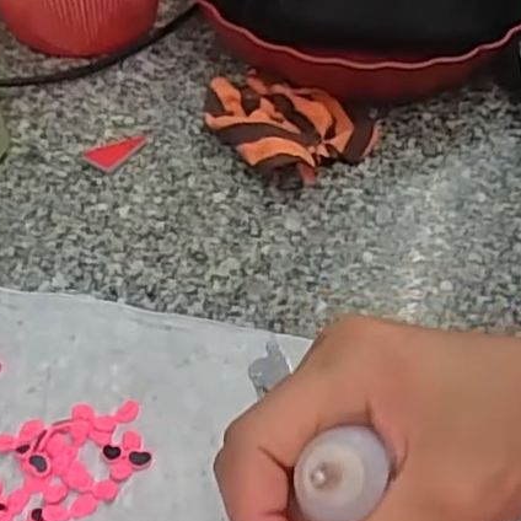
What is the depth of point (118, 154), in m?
0.490
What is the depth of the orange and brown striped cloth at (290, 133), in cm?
49.4
